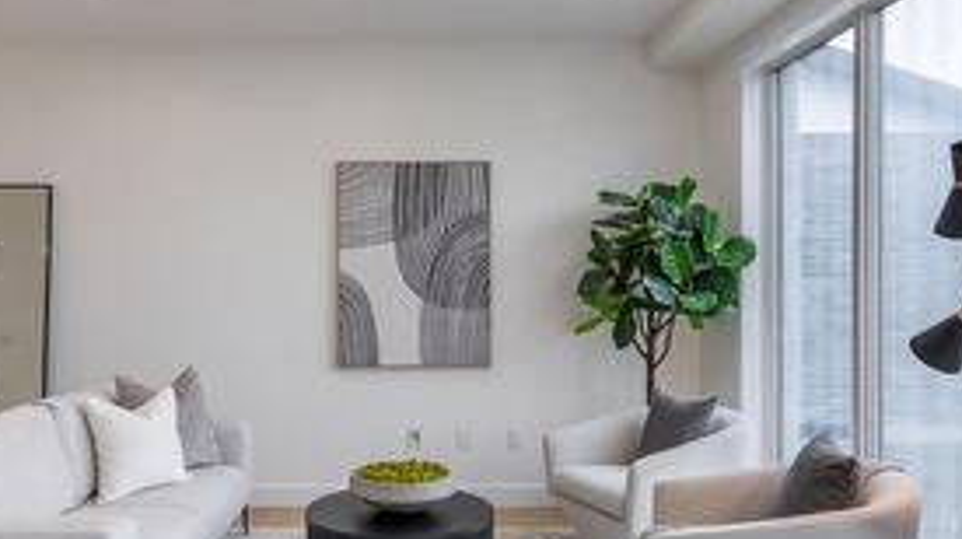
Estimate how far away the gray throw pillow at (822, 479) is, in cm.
277.7
